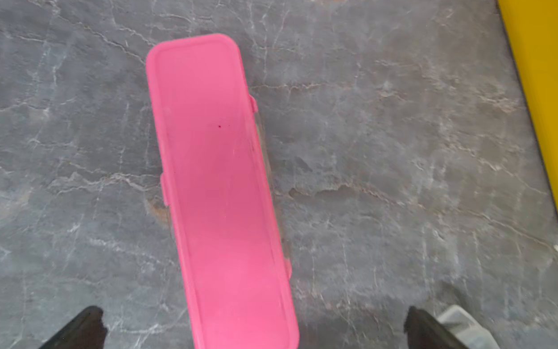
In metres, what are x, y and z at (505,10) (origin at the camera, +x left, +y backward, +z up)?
(-0.145, -0.200, 0.100)

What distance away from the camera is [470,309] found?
0.614 feet

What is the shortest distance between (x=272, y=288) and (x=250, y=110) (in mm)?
80

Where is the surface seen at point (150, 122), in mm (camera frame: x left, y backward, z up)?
(69, -155, 27)

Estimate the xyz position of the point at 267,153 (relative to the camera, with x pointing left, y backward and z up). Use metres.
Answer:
(0.007, -0.167, 0.012)

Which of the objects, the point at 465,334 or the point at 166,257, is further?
the point at 465,334

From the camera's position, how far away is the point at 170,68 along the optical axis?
0.139 metres

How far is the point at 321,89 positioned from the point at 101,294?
0.511 feet

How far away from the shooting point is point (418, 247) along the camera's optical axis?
183 millimetres

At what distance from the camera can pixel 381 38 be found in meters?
0.186

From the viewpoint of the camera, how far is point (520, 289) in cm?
19.5

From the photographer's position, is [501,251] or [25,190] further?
[501,251]

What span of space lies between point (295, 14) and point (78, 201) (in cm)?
15.5

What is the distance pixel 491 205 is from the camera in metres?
0.195

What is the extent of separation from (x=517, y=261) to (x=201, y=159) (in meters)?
0.195

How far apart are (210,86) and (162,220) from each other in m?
0.069

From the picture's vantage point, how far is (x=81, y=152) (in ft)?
0.481

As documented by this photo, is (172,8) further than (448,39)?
No

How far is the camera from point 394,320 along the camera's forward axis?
0.177 m

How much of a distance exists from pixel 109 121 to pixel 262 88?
8.4cm

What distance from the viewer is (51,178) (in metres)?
0.143
